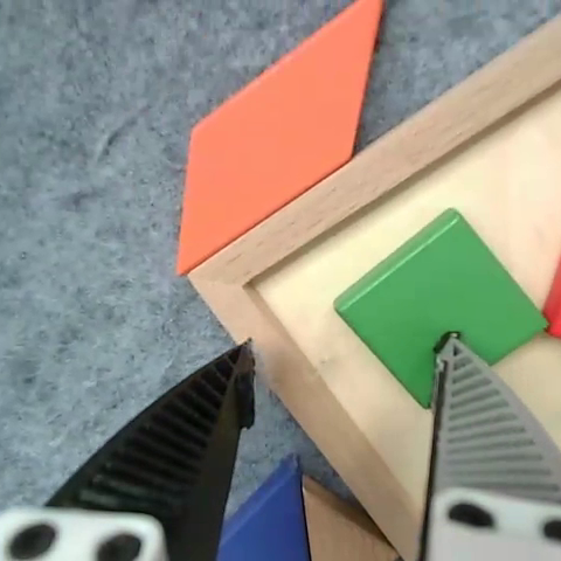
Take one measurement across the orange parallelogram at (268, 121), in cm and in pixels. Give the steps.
Physical span ≈ 2.5 cm
Opposite edges: (243, 88), (316, 183)
Span in pixels = √((316 − 243)² + (183 − 88)²) = 120 px
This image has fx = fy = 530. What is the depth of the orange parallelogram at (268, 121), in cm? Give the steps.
Depth = focal length × physical span ÷ span in pixels = 530 × 2.5 ÷ 120 = 11.0 cm
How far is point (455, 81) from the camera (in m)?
0.115
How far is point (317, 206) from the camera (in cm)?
11.6
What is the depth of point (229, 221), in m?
0.119
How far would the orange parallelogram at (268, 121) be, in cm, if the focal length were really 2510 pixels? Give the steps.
Depth = focal length × physical span ÷ span in pixels = 2510 × 2.5 ÷ 120 = 52.3 cm
